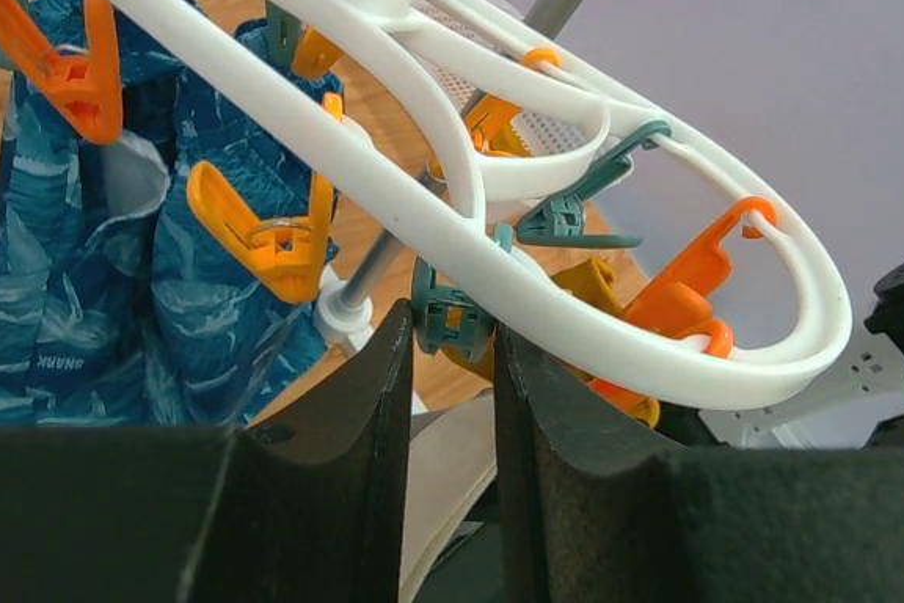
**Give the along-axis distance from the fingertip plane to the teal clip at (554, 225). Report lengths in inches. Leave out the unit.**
1.6

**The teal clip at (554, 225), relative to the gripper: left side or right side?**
right

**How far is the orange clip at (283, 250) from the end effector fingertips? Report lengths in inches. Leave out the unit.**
2.2

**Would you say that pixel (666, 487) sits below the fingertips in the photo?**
yes

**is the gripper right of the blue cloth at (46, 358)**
yes

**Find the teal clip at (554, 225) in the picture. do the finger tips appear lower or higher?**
lower

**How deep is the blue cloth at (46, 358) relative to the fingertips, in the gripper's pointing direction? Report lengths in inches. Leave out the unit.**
3.9

